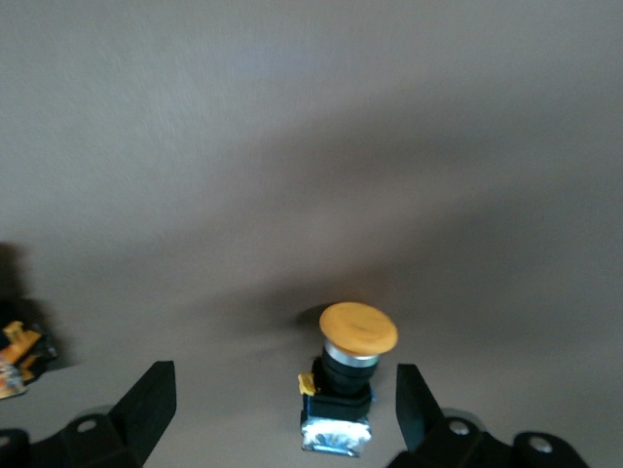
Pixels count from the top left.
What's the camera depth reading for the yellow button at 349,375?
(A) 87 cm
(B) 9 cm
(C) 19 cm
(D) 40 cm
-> C
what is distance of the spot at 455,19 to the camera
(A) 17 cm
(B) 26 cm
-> A
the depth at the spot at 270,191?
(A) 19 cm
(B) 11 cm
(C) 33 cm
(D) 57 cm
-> A
